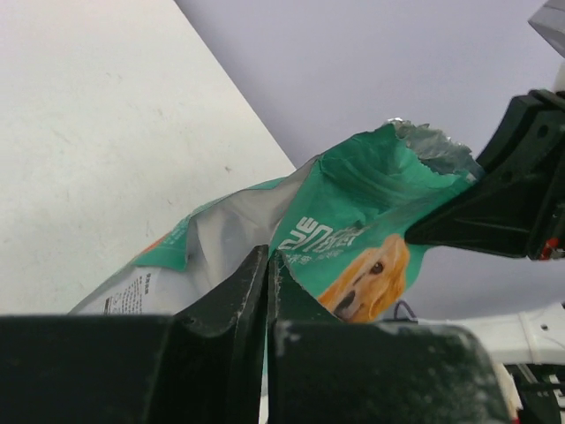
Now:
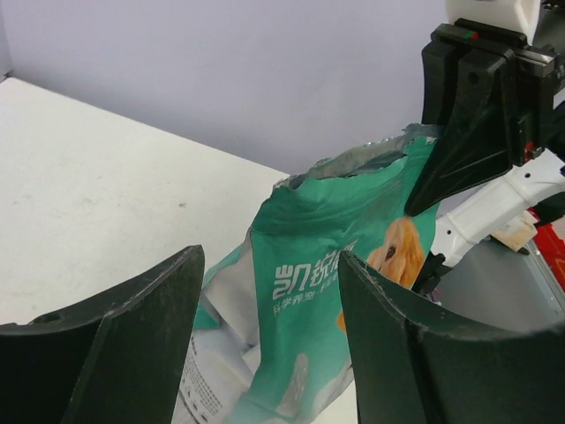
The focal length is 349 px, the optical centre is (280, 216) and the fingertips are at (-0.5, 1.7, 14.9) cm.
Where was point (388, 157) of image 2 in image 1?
[445, 166]
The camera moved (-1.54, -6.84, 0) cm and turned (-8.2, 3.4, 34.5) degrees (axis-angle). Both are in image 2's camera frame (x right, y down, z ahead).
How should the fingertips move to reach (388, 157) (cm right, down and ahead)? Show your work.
Match in image 1: (445, 166)
Lens distortion: small
With the camera's turn undone = (445, 166) rotated by (8.2, -3.4, -34.5) degrees = (356, 36)
Disparity in y = 36 - 157 = -121 px
Pixels from centre = 36 - 216 = -180 px
Depth = (focal length * move down - pixels from centre * move ahead) / disparity = (349 * (-6.84) - (-180) * 0) / (-121) = (-2387.16 - 0) / (-121) = -2387.16 / (-121) = 19.7 cm
Right of the camera = (x - centre x) * depth / focal length = (388 - 280) * 19.7 / 349 = 6.1 cm
Down from the camera = (y - centre y) * depth / focal length = (157 - 216) * 19.7 / 349 = -3.3 cm
Offset = (right, down, depth) - fingertips = (6.1, -3.3, 19.7) - (-0.5, 1.7, 14.9) = (6.6, -5.0, 4.8) cm
Between the fingers? no
